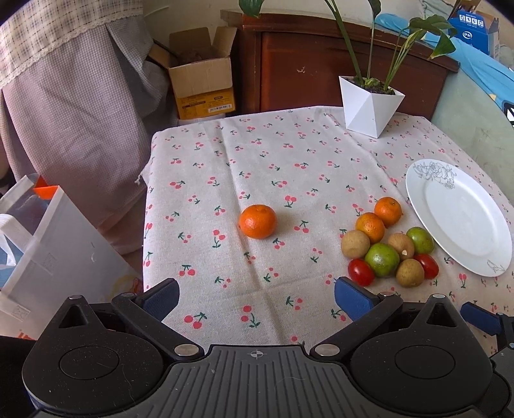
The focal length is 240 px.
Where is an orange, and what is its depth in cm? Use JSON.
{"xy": [257, 219], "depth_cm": 20.4}
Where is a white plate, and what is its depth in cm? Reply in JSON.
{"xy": [463, 218], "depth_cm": 23.6}
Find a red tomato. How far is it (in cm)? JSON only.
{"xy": [361, 273], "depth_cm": 18.4}
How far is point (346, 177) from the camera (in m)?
0.279
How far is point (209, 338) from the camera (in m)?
0.162
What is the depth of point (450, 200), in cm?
25.5
